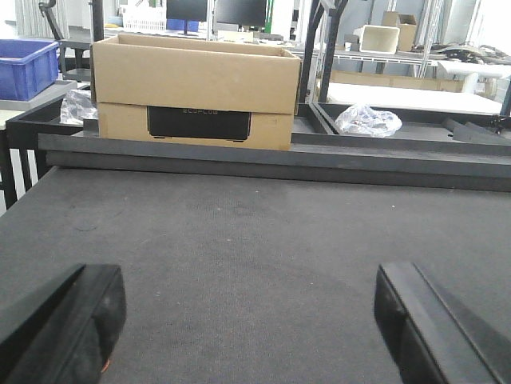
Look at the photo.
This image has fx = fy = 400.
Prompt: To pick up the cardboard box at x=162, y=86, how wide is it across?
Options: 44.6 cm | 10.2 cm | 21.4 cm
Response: 44.6 cm

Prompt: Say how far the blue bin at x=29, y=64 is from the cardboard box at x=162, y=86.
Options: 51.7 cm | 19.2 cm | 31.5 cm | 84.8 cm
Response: 84.8 cm

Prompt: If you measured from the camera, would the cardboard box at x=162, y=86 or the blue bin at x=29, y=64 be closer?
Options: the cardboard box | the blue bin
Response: the cardboard box

